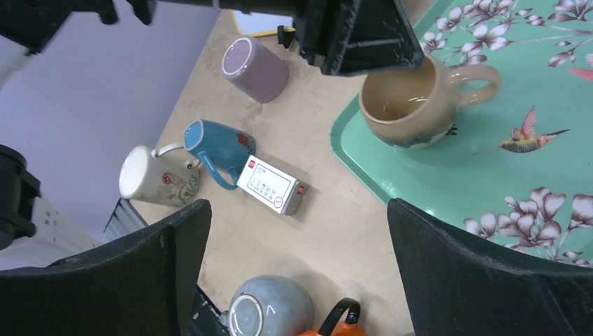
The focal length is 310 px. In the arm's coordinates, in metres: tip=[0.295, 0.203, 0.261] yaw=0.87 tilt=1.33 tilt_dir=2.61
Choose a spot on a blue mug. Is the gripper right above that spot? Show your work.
Blue mug: pixel (217, 147)
Going straight down, the gripper lands at: (428, 253)
Gap right in the picture: about -0.278 m
Gap up in the picture: about 0.176 m
Picture right, in the arm's axes = (cos(yaw), sin(yaw)) = (cos(0.87), sin(0.87)) = (0.645, 0.764)
Picture up, in the arm's axes = (-sin(yaw), cos(yaw)) = (-0.764, 0.645)
Move = gap right * picture right + gap up * picture up = -0.278 * (0.645, 0.764) + 0.176 * (-0.764, 0.645) = (-0.314, -0.099) m
Goal = tip + move = (0.295, 0.203) + (-0.314, -0.099) = (-0.019, 0.104) m
Distance to move = sqrt((-0.314)^2 + (-0.099)^2) = 0.329 m
Lined up (within 0.02 m)? 0.329 >= 0.02, so no
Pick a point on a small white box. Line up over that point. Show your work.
Small white box: pixel (271, 185)
Going straight down, the gripper lands at: (428, 253)
Gap right in the picture: about -0.198 m
Gap up in the picture: about 0.108 m
Picture right, in the arm's axes = (cos(yaw), sin(yaw)) = (cos(0.87), sin(0.87)) = (0.645, 0.764)
Picture up, in the arm's axes = (-sin(yaw), cos(yaw)) = (-0.764, 0.645)
Move = gap right * picture right + gap up * picture up = -0.198 * (0.645, 0.764) + 0.108 * (-0.764, 0.645) = (-0.210, -0.082) m
Goal = tip + move = (0.295, 0.203) + (-0.210, -0.082) = (0.085, 0.121) m
Distance to move = sqrt((-0.210)^2 + (-0.082)^2) = 0.225 m
Already lined up (within 0.02 m)? 0.225 >= 0.02, so no
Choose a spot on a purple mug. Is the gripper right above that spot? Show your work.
Purple mug: pixel (255, 68)
Going straight down, the gripper lands at: (428, 253)
Gap right in the picture: about -0.205 m
Gap up in the picture: about 0.297 m
Picture right, in the arm's axes = (cos(yaw), sin(yaw)) = (cos(0.87), sin(0.87)) = (0.645, 0.764)
Picture up, in the arm's axes = (-sin(yaw), cos(yaw)) = (-0.764, 0.645)
Move = gap right * picture right + gap up * picture up = -0.205 * (0.645, 0.764) + 0.297 * (-0.764, 0.645) = (-0.359, 0.035) m
Goal = tip + move = (0.295, 0.203) + (-0.359, 0.035) = (-0.064, 0.238) m
Distance to move = sqrt((-0.359)^2 + 0.035^2) = 0.361 m
Lined up (within 0.02 m)? 0.361 >= 0.02, so no
